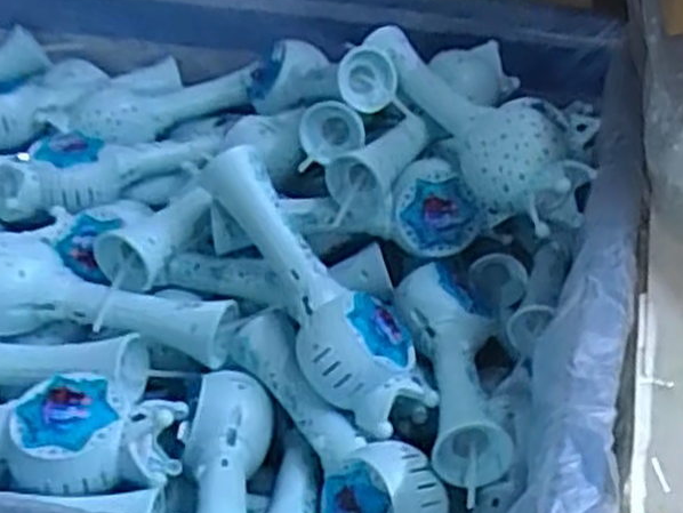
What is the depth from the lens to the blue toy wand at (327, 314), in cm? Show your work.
Edge pixels: (226, 150), (430, 406)
Real size across the view ≈ 23.1 cm
Size in pixels = √((430 - 226)² + (406 - 150)²) = 327 px
Focal length ≈ 900 px
Distance from the camera = focal length × real size / size in pixels = 900 × 23.1 / 327 = 63.6 cm
